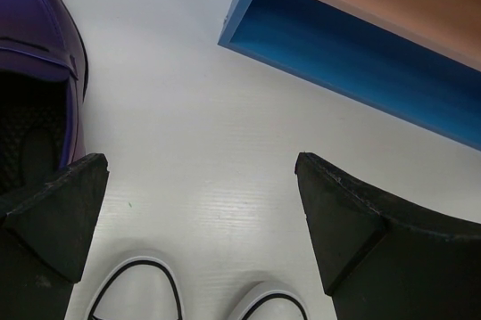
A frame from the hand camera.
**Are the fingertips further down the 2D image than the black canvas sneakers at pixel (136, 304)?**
no

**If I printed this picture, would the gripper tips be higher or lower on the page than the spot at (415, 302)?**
higher

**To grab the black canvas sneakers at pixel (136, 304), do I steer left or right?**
left

